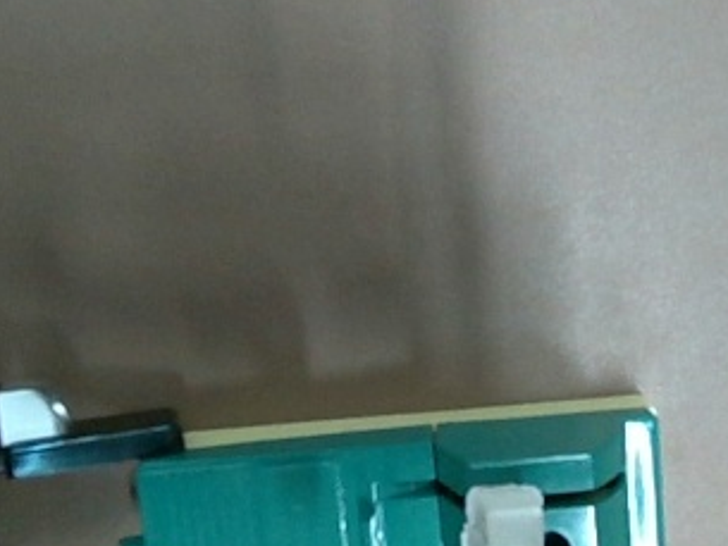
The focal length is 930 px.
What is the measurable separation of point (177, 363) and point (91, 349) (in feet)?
0.070

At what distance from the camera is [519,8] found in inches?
8.75

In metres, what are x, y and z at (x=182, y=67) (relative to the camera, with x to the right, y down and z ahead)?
(-0.043, -0.049, 0.231)

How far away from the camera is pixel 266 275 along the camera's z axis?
233 millimetres

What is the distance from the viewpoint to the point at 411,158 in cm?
22.7

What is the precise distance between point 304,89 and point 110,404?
9.2cm

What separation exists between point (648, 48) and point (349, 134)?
7.6 cm

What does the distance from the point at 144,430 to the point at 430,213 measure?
0.275ft

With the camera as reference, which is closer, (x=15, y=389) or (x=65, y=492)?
(x=15, y=389)

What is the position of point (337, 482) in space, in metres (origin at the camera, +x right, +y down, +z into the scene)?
(-0.005, 0.047, 0.206)

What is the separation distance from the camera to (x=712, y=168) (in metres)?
0.220

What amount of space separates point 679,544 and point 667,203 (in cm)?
8.8

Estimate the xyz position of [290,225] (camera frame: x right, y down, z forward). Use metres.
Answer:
(-0.017, -0.011, 0.231)

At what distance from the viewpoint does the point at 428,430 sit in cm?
21.3

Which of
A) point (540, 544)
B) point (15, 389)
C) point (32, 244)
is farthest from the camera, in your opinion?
point (32, 244)

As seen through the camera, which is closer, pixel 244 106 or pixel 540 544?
pixel 540 544

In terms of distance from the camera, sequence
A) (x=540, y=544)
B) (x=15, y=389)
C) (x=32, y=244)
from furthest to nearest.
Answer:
(x=32, y=244)
(x=15, y=389)
(x=540, y=544)

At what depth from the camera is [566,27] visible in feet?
0.727

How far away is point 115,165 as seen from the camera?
0.769ft

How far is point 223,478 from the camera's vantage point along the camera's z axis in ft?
0.687

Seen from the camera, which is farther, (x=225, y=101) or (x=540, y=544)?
(x=225, y=101)

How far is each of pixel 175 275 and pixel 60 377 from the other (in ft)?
0.127

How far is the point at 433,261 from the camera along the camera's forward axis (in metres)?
0.229
